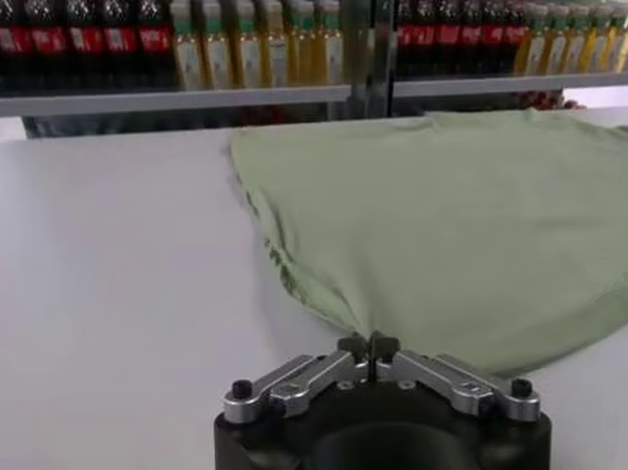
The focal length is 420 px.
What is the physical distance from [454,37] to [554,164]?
2.605 feet

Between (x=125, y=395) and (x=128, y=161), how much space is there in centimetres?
34.0

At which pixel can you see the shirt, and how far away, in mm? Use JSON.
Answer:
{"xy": [495, 204], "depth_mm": 405}

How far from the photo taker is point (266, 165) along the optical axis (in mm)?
484

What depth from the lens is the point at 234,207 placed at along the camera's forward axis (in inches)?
16.32

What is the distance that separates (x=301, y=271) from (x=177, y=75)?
90.7cm

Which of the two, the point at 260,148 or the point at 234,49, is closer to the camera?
the point at 260,148

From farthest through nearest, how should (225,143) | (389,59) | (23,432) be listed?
(389,59) → (225,143) → (23,432)

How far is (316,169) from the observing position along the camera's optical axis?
47.9cm

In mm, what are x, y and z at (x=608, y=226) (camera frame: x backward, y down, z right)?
(-367, -8, 269)

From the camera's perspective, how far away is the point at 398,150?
532 millimetres

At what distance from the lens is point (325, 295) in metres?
0.288

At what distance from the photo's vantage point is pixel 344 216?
385mm

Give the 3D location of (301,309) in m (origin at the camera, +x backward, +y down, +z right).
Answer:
(-0.290, 0.051, -0.008)

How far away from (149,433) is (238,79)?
100.1cm

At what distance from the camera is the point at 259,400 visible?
0.516 ft

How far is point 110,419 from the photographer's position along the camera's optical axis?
222mm

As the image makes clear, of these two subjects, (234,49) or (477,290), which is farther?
(234,49)
